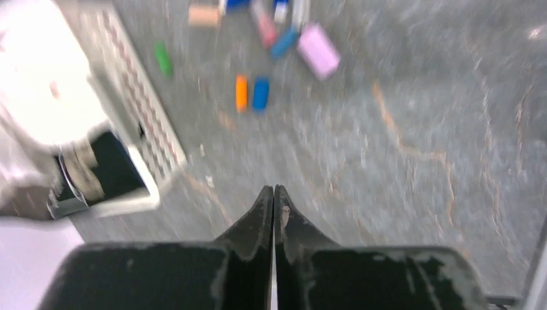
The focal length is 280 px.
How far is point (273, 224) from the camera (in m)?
0.095
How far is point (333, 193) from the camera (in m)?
0.340
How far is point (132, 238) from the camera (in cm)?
49.2
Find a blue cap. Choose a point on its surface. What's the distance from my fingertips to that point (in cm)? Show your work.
Where the fingertips would meet: at (274, 190), depth ≈ 14.9 cm
Blue cap: at (260, 92), depth ≈ 28.9 cm
Forward = object depth − fingertip depth = 28.9 − 14.9 = 14.0 cm
Right of the fingertips ≈ -1.6 cm
Down from the fingertips ≈ -8.5 cm
Straight-line distance = √(forward² + right² + down²) = √(14.0² + (-1.6)² + (-8.5)²) = 16.5 cm
